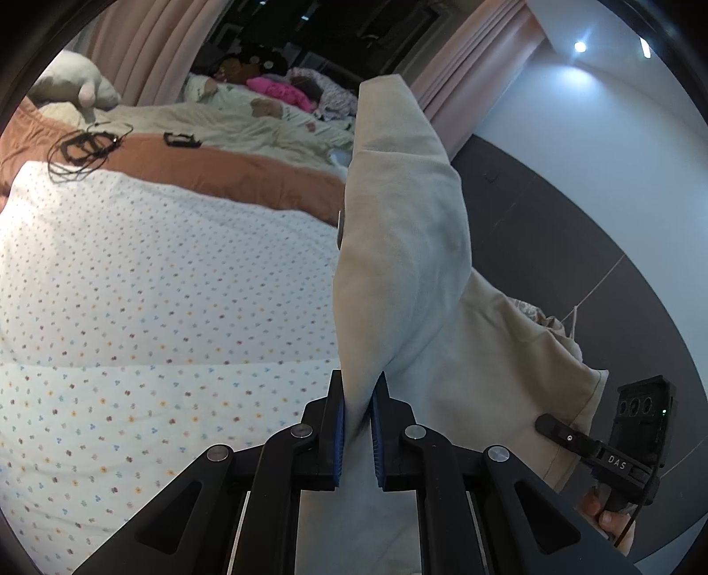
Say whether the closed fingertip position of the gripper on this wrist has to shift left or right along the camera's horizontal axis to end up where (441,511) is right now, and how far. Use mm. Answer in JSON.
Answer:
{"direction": "right", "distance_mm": 19}

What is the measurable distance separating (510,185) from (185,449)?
1925 mm

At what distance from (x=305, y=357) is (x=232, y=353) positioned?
0.123 meters

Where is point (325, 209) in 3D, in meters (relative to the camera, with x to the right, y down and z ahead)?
(-0.088, -0.295, 0.784)

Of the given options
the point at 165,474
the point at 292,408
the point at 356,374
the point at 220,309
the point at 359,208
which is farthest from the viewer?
the point at 220,309

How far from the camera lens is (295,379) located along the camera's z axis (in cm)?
39.9

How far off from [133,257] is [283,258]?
12.96 inches

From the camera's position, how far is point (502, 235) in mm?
1475

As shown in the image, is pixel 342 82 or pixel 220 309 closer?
pixel 220 309

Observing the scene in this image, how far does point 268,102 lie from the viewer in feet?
3.743

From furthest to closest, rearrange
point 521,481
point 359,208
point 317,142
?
point 317,142 → point 359,208 → point 521,481

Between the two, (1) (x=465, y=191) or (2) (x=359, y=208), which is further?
(1) (x=465, y=191)

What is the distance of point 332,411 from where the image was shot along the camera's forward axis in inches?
3.44

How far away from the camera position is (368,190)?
0.121m

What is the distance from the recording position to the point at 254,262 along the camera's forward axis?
1.752ft

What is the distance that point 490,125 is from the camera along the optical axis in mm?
1524

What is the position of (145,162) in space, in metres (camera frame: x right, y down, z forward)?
(-0.527, -0.366, 0.463)

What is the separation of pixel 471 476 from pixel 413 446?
0.066 feet

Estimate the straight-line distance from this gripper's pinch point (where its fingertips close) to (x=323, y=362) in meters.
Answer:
0.331

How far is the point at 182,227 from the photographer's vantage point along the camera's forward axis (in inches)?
18.94

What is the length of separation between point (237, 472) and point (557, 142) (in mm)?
2018

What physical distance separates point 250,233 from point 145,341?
37.1 centimetres

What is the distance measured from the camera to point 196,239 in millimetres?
485

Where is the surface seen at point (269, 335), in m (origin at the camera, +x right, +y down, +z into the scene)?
(-0.140, 0.046, 0.433)

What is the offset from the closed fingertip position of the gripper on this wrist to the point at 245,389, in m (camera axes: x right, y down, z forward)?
(-0.149, 0.077, 0.213)

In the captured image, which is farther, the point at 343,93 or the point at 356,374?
the point at 343,93

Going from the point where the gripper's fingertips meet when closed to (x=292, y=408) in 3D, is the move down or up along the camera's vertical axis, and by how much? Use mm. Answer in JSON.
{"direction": "down", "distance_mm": 108}
